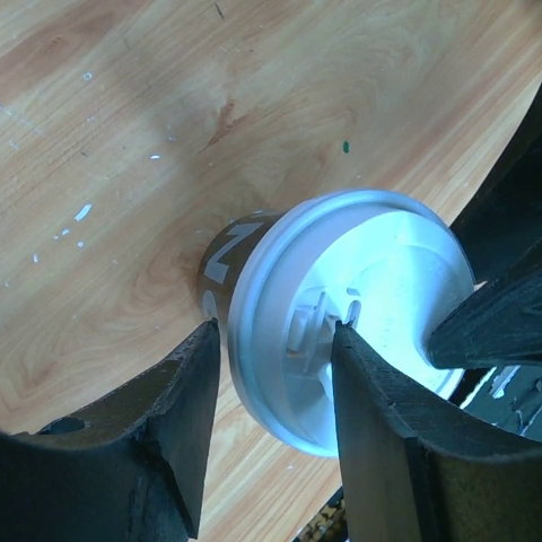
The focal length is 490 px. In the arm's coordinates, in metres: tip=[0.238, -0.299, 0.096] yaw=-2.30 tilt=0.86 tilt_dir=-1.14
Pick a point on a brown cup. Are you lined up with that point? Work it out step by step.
Brown cup: pixel (229, 251)
Going straight down, the gripper lands at: (275, 332)
Error right in the picture ~ 0.005 m, ignoring height (the point only appears left of the landing spot because of the viewpoint)
Error up in the picture ~ 0.020 m
Picture right, in the arm's axes = (cos(yaw), sin(yaw)) = (cos(-2.30), sin(-2.30)) = (-0.666, -0.746)
Picture up, in the arm's axes = (-sin(yaw), cos(yaw)) = (0.746, -0.666)
Move = error right * picture right + error up * picture up = 0.005 * (-0.666, -0.746) + 0.020 * (0.746, -0.666) = (0.012, -0.017) m
Goal = tip + move = (0.238, -0.299) + (0.012, -0.017) = (0.250, -0.316) m
Length of the move = sqrt(0.012**2 + (-0.017)**2) = 0.021 m
Lined up (within 0.02 m)? 0.021 >= 0.02, so no
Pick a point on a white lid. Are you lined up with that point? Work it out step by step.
White lid: pixel (359, 254)
Going straight down, the gripper lands at: (275, 332)
Error right in the picture ~ 0.020 m
Error up in the picture ~ 0.024 m
Picture right, in the arm's axes = (cos(yaw), sin(yaw)) = (cos(-2.30), sin(-2.30)) = (-0.666, -0.746)
Picture up, in the arm's axes = (-sin(yaw), cos(yaw)) = (0.746, -0.666)
Move = error right * picture right + error up * picture up = 0.020 * (-0.666, -0.746) + 0.024 * (0.746, -0.666) = (0.005, -0.031) m
Goal = tip + move = (0.238, -0.299) + (0.005, -0.031) = (0.243, -0.330) m
Length of the move = sqrt(0.005**2 + (-0.031)**2) = 0.031 m
Lined up (within 0.02 m)? 0.031 >= 0.02, so no
